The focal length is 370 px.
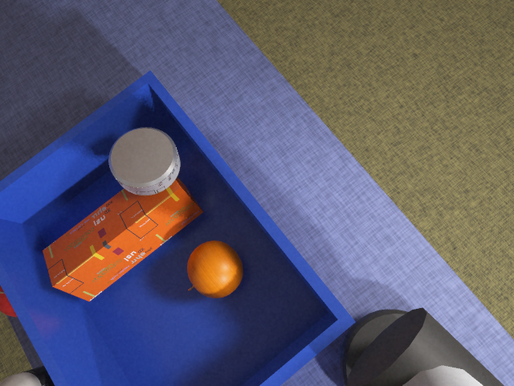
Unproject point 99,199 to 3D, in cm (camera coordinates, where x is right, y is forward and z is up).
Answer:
(-24.7, 58.4, -0.9)

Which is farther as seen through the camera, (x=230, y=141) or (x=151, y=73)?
(x=230, y=141)

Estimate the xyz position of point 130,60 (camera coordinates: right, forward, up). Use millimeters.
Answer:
(-218, 644, 228)

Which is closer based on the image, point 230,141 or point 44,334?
point 44,334

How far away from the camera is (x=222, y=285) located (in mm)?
467

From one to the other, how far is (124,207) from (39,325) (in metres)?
0.17

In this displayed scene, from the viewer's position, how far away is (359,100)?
4.473 feet

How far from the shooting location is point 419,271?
51.3 cm

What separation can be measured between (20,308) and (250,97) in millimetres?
426

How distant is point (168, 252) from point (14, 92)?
40.7 centimetres

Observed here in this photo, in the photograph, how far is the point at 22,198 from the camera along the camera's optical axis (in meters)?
0.51

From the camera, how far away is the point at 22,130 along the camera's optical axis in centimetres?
63.2

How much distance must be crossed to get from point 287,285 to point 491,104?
3.909 feet

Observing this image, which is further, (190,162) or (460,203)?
(460,203)

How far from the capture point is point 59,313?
483 millimetres

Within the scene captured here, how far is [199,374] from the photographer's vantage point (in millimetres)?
506

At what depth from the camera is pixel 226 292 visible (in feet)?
1.57
